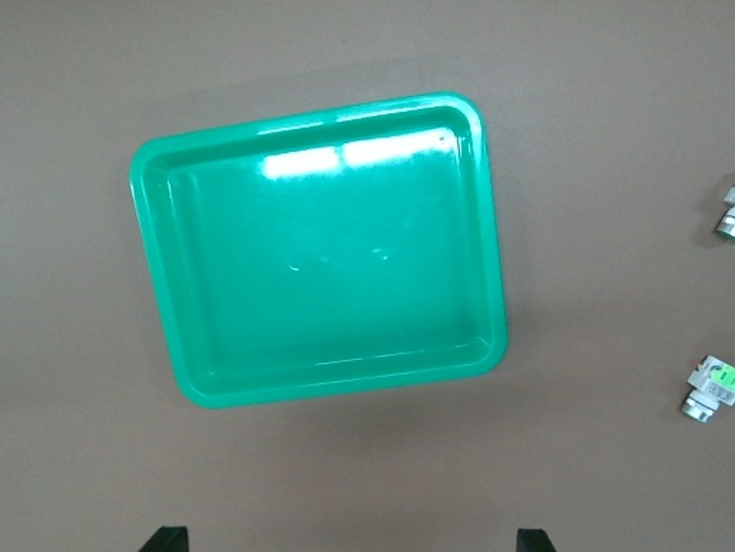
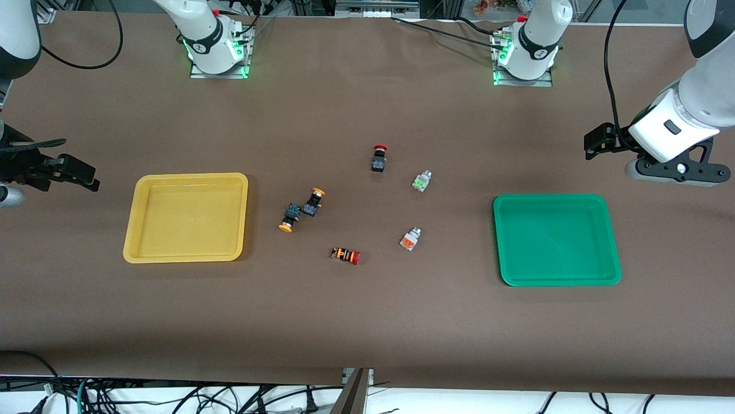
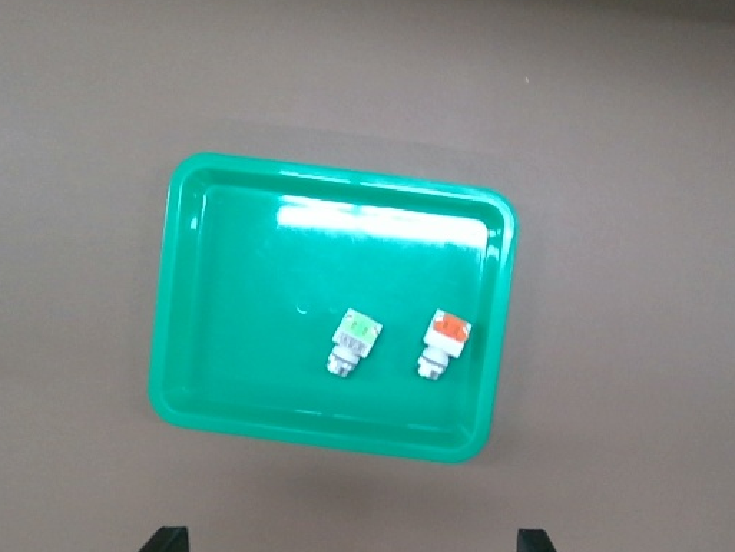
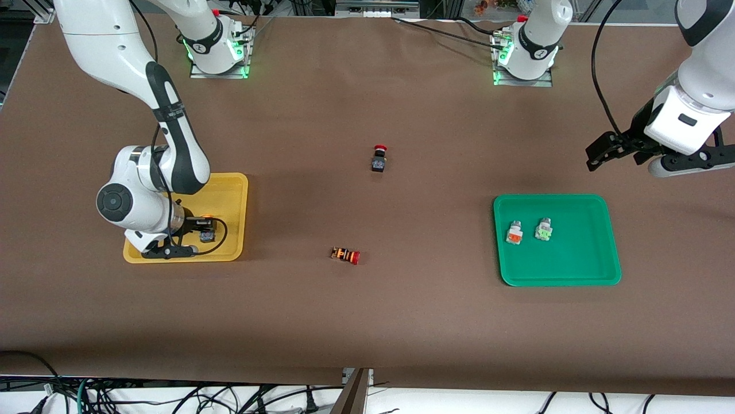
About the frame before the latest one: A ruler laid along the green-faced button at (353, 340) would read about 0.06 meters.
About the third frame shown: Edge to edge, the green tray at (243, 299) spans 0.33 meters.
